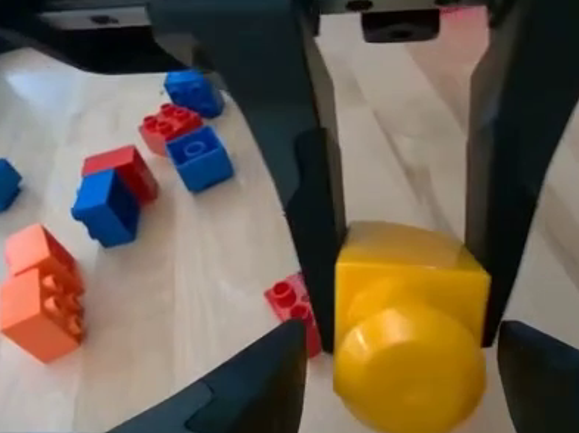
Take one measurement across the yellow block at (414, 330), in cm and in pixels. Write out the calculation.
Real span: about 2.9 cm
Edges: (337, 328), (481, 333)
Apparent span = sqrt((481 - 337)^2 + (333 - 328)^2) = 144 px
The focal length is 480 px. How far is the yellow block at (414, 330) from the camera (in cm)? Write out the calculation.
Depth = focal length * real span / apparent span = 480 * 2.9 / 144 = 9.7 cm
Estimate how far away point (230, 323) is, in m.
0.233
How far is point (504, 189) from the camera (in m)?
0.098
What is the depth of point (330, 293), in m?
0.106
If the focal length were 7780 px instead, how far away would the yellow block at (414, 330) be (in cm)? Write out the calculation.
Depth = focal length * real span / apparent span = 7780 * 2.9 / 144 = 156.7 cm
